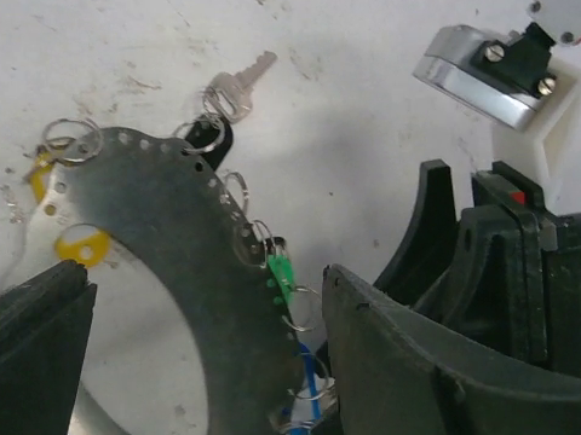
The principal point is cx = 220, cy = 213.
Input: Output the position of the green tag minus the position of the fingertips, along camera axes x forward, y left, z up, in cm.
Output: [11.3, -3.4, -0.9]
Input: how far is the silver key from the camera along each axis (x forward, y left, z up)? give three numbers in cm.
Output: [26.4, -0.4, 6.4]
